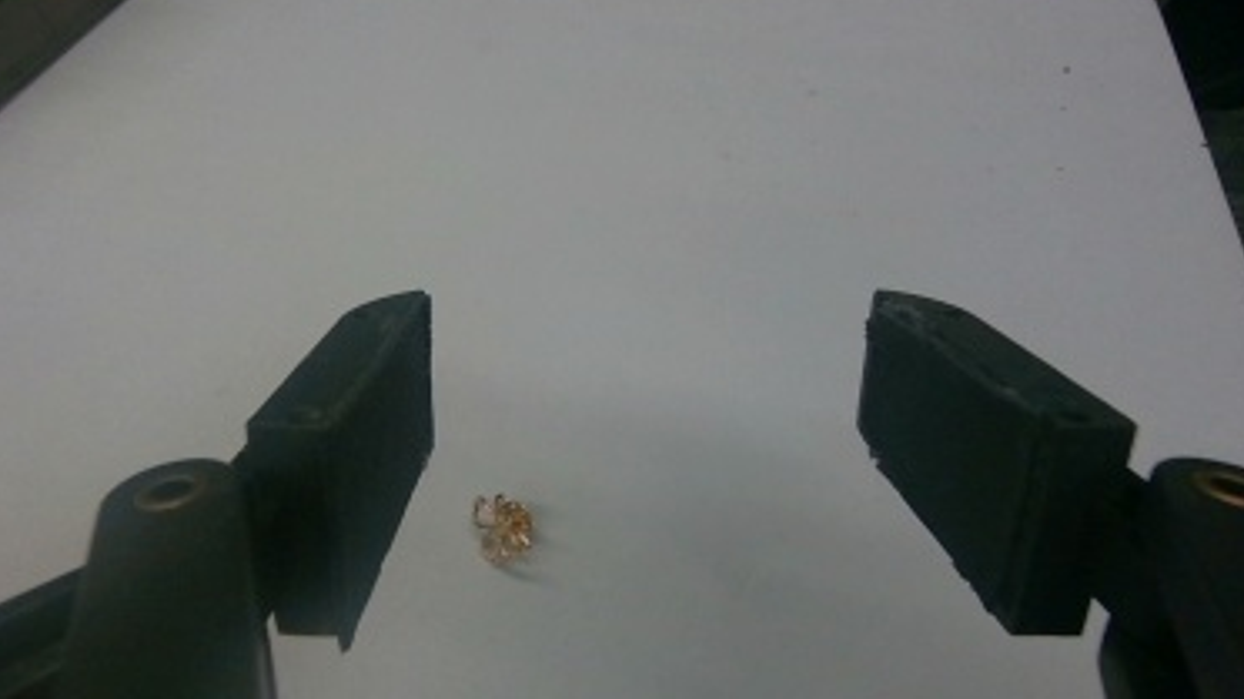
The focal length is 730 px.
The camera sees the small gold trinket at a depth of 18.7 cm.
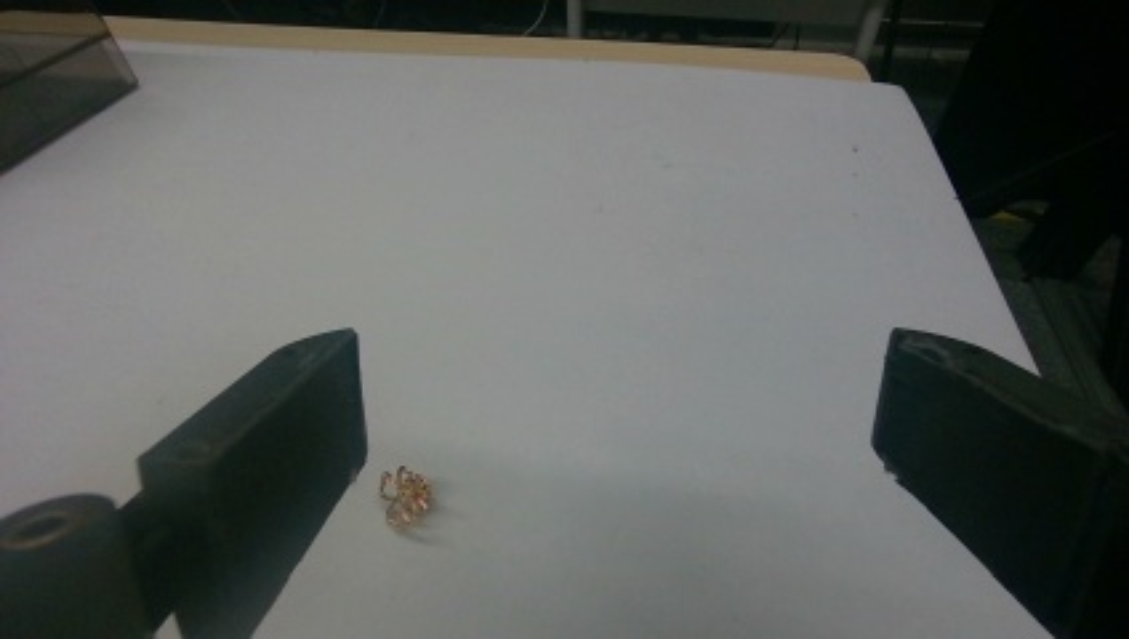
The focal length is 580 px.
The camera sees the trinket at a depth of 17.0 cm.
